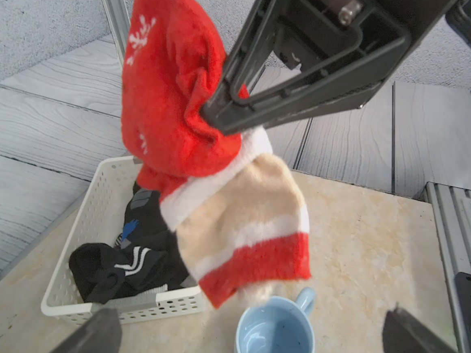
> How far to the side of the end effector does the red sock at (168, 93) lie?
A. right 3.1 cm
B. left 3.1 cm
B
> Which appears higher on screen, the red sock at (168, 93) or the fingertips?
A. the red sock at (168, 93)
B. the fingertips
A
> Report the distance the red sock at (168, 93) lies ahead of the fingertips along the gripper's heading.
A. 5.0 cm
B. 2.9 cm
A
